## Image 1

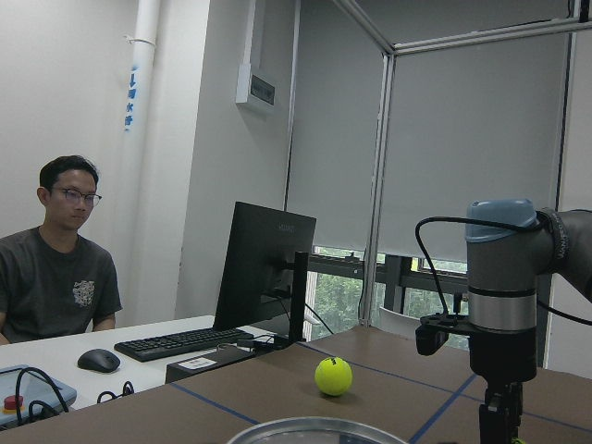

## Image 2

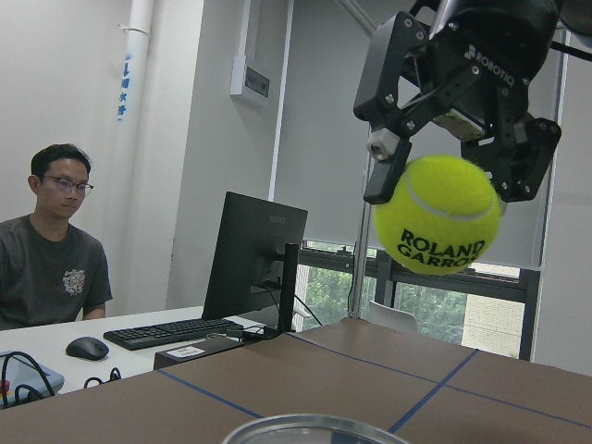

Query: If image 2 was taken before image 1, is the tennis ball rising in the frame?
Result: No.
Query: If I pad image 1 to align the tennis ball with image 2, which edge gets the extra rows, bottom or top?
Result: Bottom.
